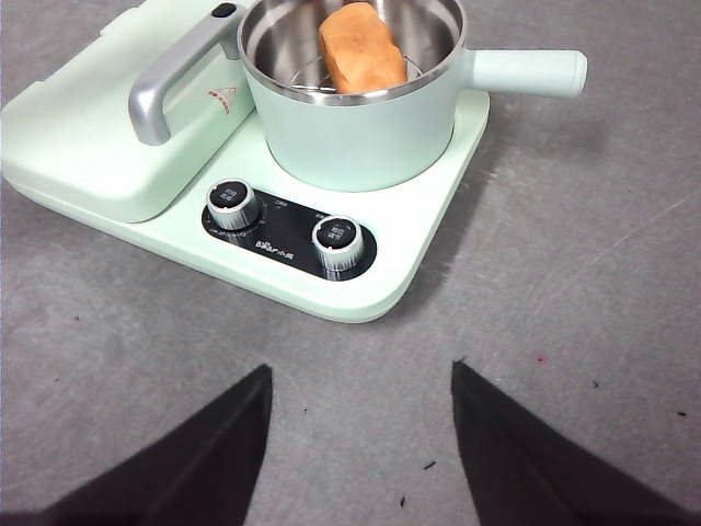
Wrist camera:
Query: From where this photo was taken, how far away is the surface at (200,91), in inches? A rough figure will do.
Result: 15 in
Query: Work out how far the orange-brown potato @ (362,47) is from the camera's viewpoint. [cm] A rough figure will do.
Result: 33 cm
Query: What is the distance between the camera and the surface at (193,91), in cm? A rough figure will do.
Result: 38 cm
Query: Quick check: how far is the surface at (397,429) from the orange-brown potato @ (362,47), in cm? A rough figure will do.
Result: 25 cm
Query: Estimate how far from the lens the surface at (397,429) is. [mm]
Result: 322 mm
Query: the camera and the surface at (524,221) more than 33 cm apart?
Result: Yes
